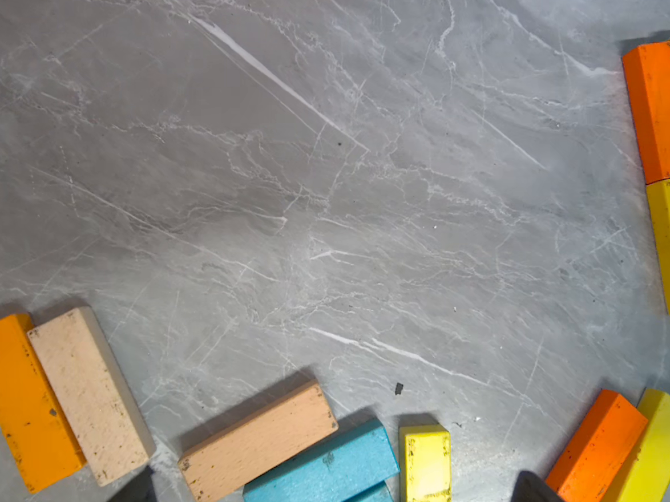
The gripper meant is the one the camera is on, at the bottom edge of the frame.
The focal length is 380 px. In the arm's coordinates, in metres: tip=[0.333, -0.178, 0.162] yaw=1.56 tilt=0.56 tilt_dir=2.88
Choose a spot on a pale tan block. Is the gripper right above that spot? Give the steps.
Pale tan block: at (69, 343)
Spot straight below the gripper: (304, 386)
Offset right in the image ≈ -0.127 m
Offset up in the image ≈ 0.026 m
Image right, in the arm's axes = (cos(yaw), sin(yaw)) = (cos(1.56), sin(1.56)) = (0.011, 1.000)
Image up, in the arm's axes = (-sin(yaw), cos(yaw)) = (-1.000, 0.011)
Move = offset right × image right + offset up × image up = -0.127 × (0.011, 1.000) + 0.026 × (-1.000, 0.011) = (-0.027, -0.127) m
Goal = tip + move = (0.333, -0.178) + (-0.027, -0.127) = (0.306, -0.305) m
Length of the move = √((-0.027)² + (-0.127)²) = 0.130 m
Lined up (within 0.02 m)? 0.130 ≥ 0.02, so no
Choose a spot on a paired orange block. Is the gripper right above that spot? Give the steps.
Paired orange block: at (609, 431)
Spot straight below the gripper: (304, 386)
Offset right in the image ≈ 0.201 m
Offset up in the image ≈ -0.035 m
Image right, in the arm's axes = (cos(yaw), sin(yaw)) = (cos(1.56), sin(1.56)) = (0.011, 1.000)
Image up, in the arm's axes = (-sin(yaw), cos(yaw)) = (-1.000, 0.011)
Move = offset right × image right + offset up × image up = 0.201 × (0.011, 1.000) + (-0.035) × (-1.000, 0.011) = (0.037, 0.201) m
Goal = tip + move = (0.333, -0.178) + (0.037, 0.201) = (0.370, 0.023) m
Length of the move = √(0.037² + 0.201²) = 0.204 m
Lined up (within 0.02 m)? 0.204 ≥ 0.02, so no
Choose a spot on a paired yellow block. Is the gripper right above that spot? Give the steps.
Paired yellow block: at (427, 441)
Spot straight below the gripper: (304, 386)
Offset right in the image ≈ 0.074 m
Offset up in the image ≈ -0.033 m
Image right, in the arm's axes = (cos(yaw), sin(yaw)) = (cos(1.56), sin(1.56)) = (0.011, 1.000)
Image up, in the arm's axes = (-sin(yaw), cos(yaw)) = (-1.000, 0.011)
Move = offset right × image right + offset up × image up = 0.074 × (0.011, 1.000) + (-0.033) × (-1.000, 0.011) = (0.034, 0.074) m
Goal = tip + move = (0.333, -0.178) + (0.034, 0.074) = (0.367, -0.104) m
Length of the move = √(0.034² + 0.074²) = 0.081 m
Lined up (within 0.02 m)? 0.081 ≥ 0.02, so no
